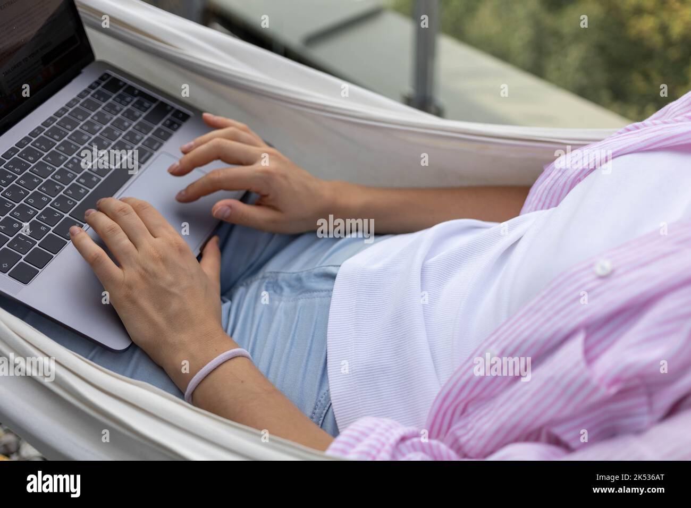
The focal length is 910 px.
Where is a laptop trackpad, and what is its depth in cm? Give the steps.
Pixel: (170, 208)
Opposite edges: (142, 172), (213, 229)
Size in the image = √((213 − 142)² + (229 − 172)²) = 91 px
Actual size ≈ 9.6 cm
Distance from the camera = focal length × actual size / size in the image = 910 × 9.6 / 91 = 96.0 cm
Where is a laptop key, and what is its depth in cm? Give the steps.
Pixel: (101, 191)
Opposite edges: (72, 216), (127, 170)
Size in the image = √((127 − 72)² + (216 − 170)²) = 72 px
Actual size ≈ 7.4 cm
Distance from the camera = focal length × actual size / size in the image = 910 × 7.4 / 72 = 93.5 cm
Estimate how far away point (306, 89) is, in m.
1.12
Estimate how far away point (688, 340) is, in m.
0.72
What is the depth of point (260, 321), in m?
0.93
